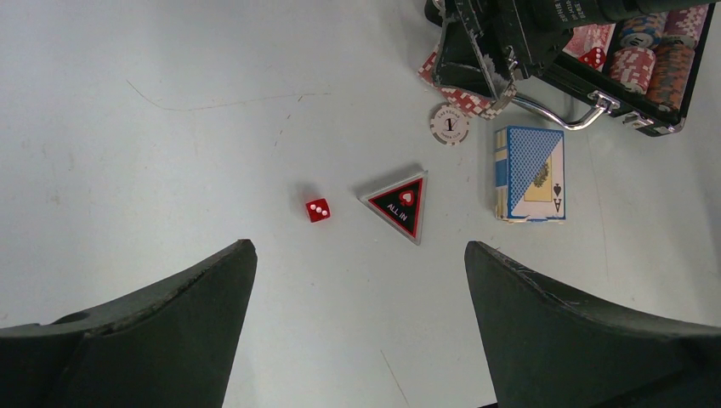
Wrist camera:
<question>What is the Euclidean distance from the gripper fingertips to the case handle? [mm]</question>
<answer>The case handle sits 347 millimetres from the gripper's fingertips.</answer>
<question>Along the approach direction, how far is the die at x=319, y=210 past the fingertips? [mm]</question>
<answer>In the pointing direction, the distance still to close between the jaws and the die at x=319, y=210 is 110 millimetres.</answer>
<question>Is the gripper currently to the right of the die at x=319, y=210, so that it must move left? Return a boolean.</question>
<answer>True</answer>
